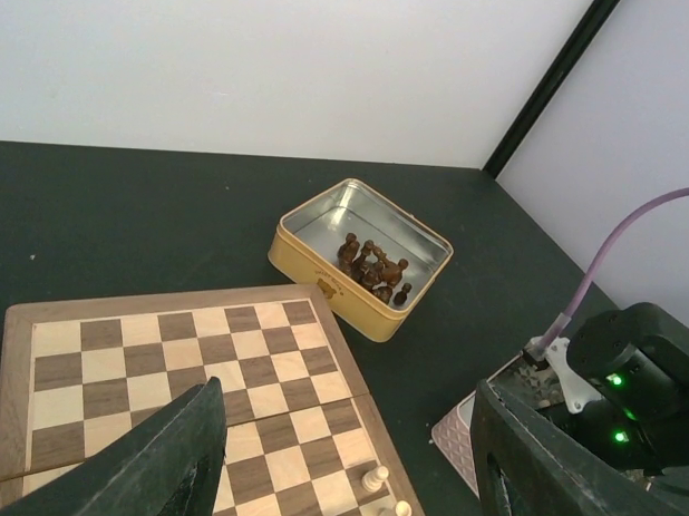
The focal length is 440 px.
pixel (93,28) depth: 49.9 cm
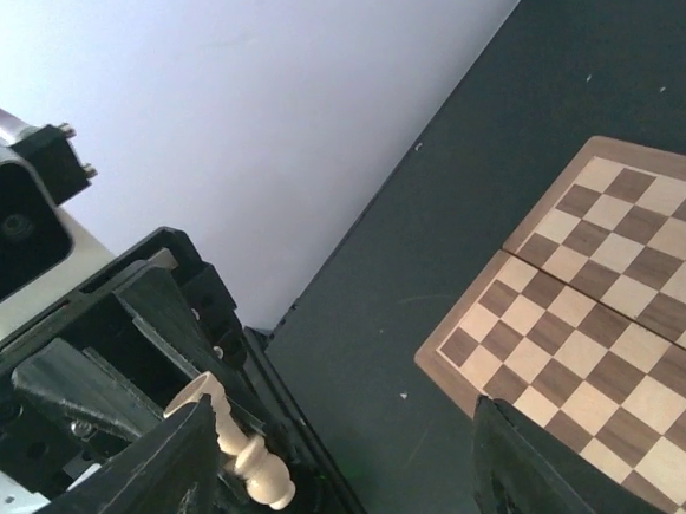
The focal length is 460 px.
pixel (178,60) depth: 55.9 cm
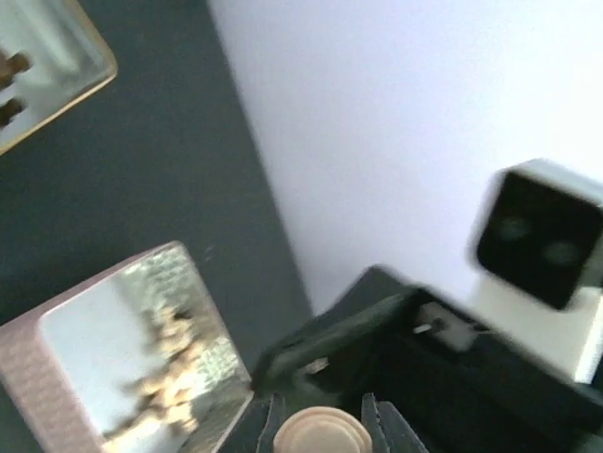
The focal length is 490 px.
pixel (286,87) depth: 82.1 cm
